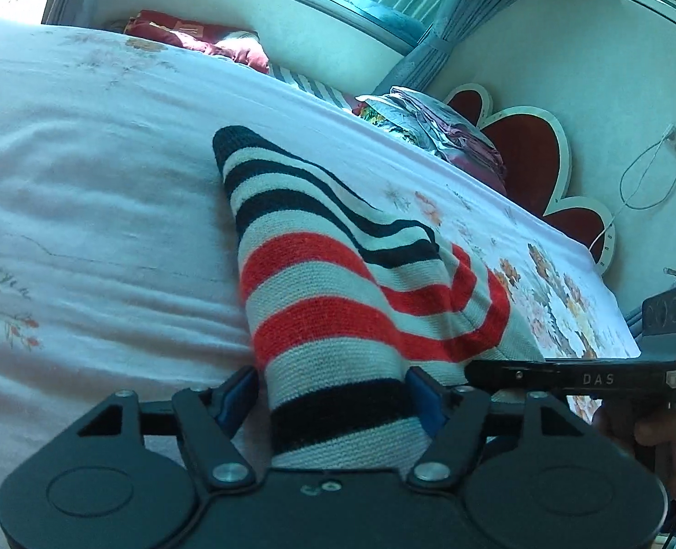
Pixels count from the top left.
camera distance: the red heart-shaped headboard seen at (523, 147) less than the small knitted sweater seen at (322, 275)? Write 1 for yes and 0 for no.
0
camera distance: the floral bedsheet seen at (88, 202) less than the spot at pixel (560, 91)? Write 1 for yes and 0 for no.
1
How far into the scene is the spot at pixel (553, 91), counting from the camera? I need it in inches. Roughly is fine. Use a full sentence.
From the viewpoint of this photo, the spot at pixel (553, 91) is 55 in away.
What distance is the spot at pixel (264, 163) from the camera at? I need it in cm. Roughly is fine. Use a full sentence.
From the lens, the spot at pixel (264, 163) is about 20 cm away.
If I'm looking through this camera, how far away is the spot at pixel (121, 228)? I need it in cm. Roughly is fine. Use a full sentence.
In this image, the depth of the spot at pixel (121, 228) is roughly 16 cm.
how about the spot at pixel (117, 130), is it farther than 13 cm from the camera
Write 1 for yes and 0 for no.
1
